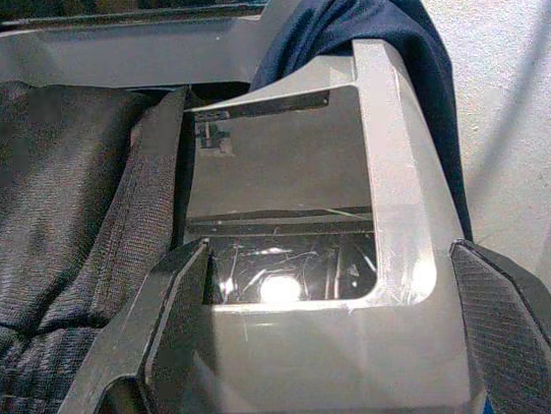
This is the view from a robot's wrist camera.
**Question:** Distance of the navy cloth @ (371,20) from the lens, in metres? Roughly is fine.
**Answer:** around 0.21 m

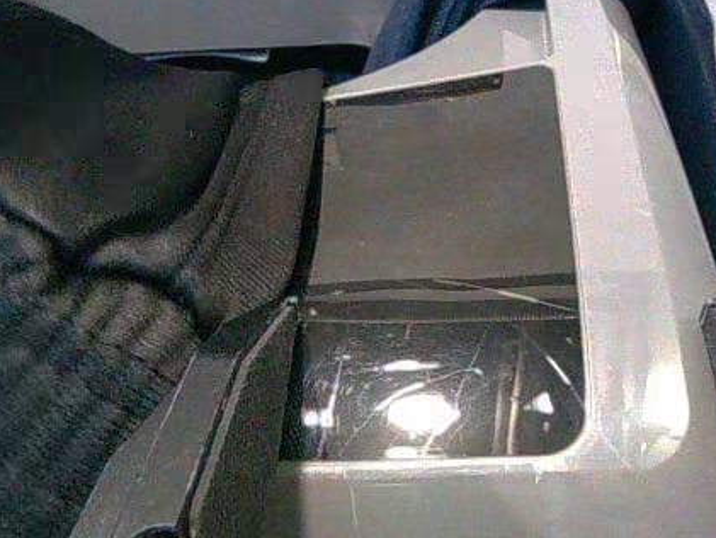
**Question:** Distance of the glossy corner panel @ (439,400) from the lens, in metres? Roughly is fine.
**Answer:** around 0.11 m

